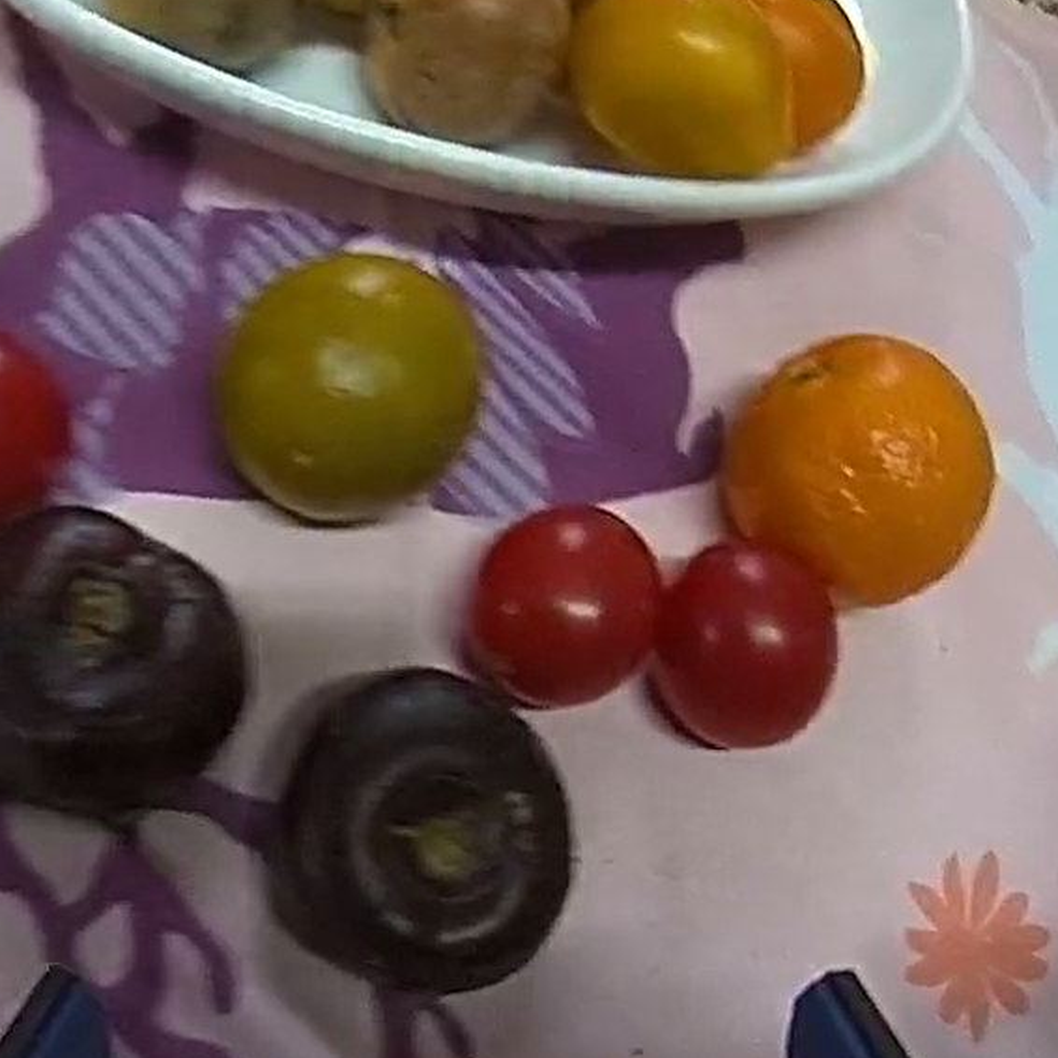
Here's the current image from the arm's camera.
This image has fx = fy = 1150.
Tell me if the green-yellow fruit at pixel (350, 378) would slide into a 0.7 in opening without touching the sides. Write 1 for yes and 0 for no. 0
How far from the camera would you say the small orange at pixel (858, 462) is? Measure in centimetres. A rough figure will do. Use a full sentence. In camera coordinates, the small orange at pixel (858, 462) has a depth of 17 cm.
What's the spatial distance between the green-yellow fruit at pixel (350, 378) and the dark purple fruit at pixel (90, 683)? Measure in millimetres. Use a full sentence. The direct distance between the green-yellow fruit at pixel (350, 378) and the dark purple fruit at pixel (90, 683) works out to 54 mm.
